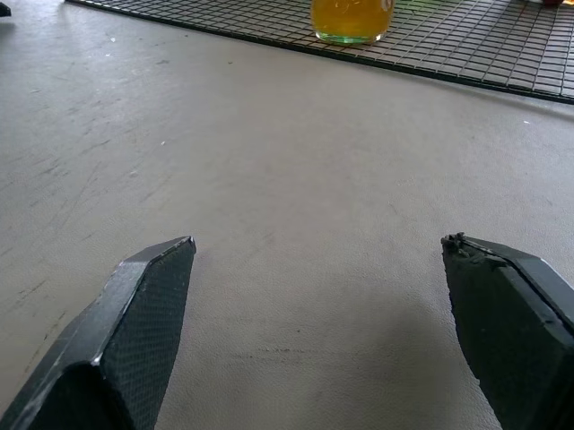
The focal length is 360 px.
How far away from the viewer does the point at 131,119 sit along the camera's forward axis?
7.23 inches

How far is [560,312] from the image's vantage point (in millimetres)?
61

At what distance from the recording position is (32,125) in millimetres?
177

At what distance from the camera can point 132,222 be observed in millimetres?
127

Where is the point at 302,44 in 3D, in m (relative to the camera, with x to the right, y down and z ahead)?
(0.015, -0.127, 0.264)

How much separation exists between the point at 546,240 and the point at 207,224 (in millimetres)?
116

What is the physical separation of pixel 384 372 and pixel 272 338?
0.030 m

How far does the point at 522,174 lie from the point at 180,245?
0.463ft

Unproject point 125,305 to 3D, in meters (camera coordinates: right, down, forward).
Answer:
(-0.028, 0.016, 0.064)

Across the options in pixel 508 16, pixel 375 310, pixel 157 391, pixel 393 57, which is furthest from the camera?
pixel 508 16

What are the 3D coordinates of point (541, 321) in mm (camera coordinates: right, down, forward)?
(45, 18, 61)

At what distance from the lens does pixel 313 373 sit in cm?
8.9

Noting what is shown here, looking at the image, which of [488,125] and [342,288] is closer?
[342,288]

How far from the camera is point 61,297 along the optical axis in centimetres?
10.3

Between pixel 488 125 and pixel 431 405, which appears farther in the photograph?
pixel 488 125

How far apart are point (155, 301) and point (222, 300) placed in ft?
0.109

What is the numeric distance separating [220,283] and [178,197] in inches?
1.80

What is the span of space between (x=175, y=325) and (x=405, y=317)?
0.204ft

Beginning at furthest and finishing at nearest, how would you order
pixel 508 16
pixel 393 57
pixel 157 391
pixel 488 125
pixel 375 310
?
1. pixel 508 16
2. pixel 393 57
3. pixel 488 125
4. pixel 375 310
5. pixel 157 391

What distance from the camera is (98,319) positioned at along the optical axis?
0.062 m

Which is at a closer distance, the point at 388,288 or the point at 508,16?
the point at 388,288

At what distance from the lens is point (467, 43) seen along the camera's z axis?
0.864ft

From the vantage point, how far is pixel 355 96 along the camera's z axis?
0.671 feet
